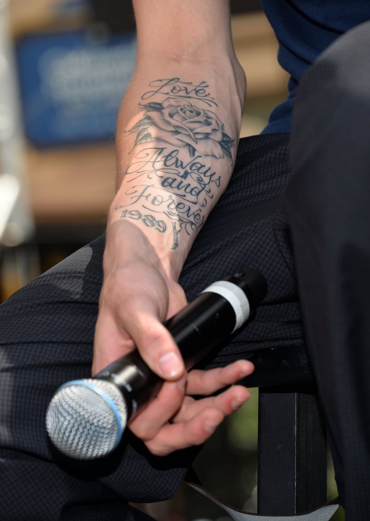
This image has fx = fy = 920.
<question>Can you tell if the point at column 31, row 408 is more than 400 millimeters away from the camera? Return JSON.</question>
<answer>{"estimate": true}</answer>
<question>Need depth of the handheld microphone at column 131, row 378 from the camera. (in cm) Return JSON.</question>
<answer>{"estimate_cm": 64.2}</answer>
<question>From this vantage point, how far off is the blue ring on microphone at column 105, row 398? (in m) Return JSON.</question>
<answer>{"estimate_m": 0.622}</answer>
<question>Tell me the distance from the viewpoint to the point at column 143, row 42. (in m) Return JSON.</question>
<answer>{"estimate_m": 0.950}</answer>
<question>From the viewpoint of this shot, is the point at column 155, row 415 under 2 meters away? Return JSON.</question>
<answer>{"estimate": true}</answer>
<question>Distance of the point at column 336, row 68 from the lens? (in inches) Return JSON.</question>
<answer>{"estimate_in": 23.1}</answer>
